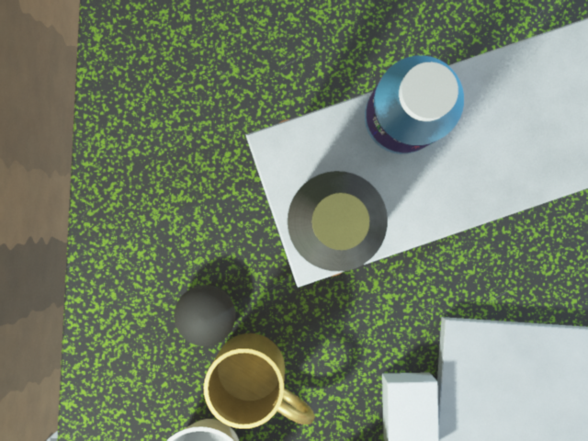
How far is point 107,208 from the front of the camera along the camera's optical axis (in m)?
0.94

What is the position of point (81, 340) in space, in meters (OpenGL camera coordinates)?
(-0.203, -0.114, -0.940)

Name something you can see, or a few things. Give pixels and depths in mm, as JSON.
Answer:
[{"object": "bottle", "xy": [413, 105], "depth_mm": 523}, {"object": "box", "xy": [410, 407], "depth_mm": 887}]

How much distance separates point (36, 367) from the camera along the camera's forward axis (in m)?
1.46

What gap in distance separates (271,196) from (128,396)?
0.37 metres

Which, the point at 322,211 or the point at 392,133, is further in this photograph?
the point at 392,133

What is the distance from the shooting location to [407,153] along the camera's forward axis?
25.82 inches

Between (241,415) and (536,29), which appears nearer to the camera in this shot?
(241,415)

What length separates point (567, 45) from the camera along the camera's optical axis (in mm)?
656

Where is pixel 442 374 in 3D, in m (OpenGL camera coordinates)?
(0.138, -0.143, -0.915)

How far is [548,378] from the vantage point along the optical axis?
915mm

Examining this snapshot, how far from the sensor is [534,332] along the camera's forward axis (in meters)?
0.92

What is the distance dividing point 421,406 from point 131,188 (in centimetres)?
33.8

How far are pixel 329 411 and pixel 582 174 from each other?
389 millimetres

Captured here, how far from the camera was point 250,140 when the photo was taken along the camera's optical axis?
2.151 ft

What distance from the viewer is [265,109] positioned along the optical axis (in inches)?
37.00

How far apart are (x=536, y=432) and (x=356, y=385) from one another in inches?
6.78
